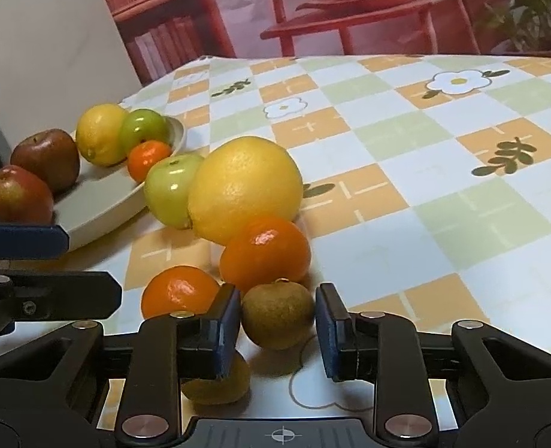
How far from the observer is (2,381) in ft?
0.207

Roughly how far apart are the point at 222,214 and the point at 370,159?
0.115 meters

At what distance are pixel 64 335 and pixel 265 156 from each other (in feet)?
0.502

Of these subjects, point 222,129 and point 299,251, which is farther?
point 222,129

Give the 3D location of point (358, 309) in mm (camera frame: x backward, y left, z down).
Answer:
(-187, -35, 37)

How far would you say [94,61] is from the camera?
1.128m

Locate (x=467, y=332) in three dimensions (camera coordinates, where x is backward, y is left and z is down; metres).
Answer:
(-0.087, -0.041, 0.024)

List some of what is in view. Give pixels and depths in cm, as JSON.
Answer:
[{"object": "brown kiwi", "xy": [278, 314], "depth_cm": 14.0}]

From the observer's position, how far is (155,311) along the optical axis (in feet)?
0.611

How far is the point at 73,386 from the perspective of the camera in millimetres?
67

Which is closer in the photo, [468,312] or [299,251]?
[468,312]

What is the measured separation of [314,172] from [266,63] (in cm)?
30.8

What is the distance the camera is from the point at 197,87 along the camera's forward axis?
54.0cm

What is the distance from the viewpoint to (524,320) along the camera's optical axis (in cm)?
15.1

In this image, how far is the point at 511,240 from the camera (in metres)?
0.186

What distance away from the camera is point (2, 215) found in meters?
0.294

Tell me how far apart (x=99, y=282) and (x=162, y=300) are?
34mm

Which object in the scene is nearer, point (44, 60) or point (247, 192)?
point (247, 192)
